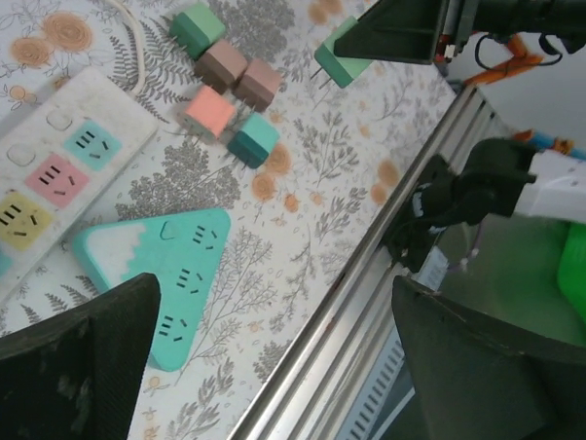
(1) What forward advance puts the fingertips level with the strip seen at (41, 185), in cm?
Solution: Roughly 13.3 cm ahead of the tips.
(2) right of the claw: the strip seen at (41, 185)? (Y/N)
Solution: N.
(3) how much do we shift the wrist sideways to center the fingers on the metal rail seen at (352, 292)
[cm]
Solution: 9.6 cm right to line up with the metal rail seen at (352, 292).
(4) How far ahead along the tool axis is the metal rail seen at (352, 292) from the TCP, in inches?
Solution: Looks like 6.4 in.
